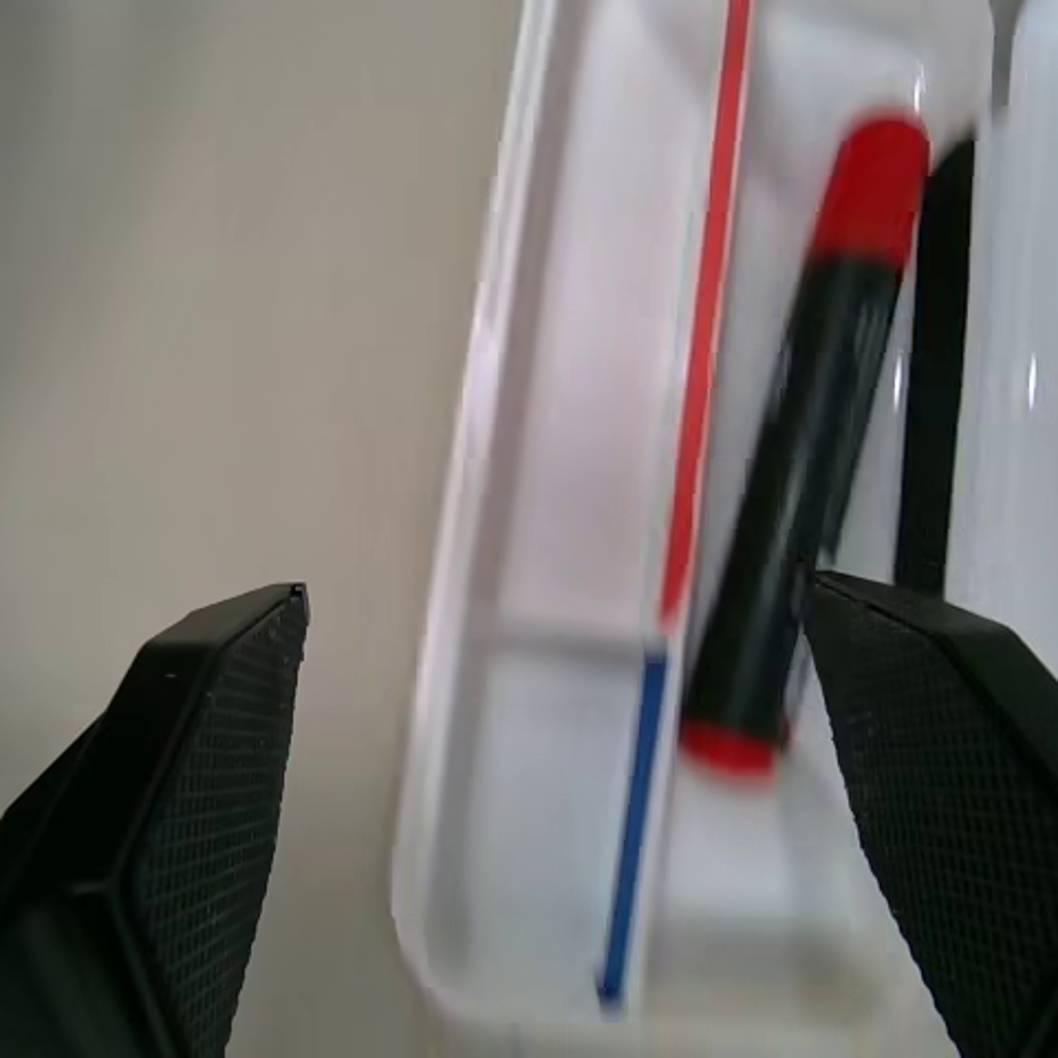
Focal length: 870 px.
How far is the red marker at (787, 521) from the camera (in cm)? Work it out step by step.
Actual size: about 12.6 cm
Edges: (720, 770), (898, 115)
Size in the image = sqrt((898 - 720)^2 + (770 - 115)^2) = 679 px
Distance from the camera = focal length * actual size / size in the image = 870 * 12.6 / 679 = 16.1 cm
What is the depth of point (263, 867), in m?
0.086
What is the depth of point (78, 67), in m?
0.147
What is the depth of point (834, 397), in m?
0.151
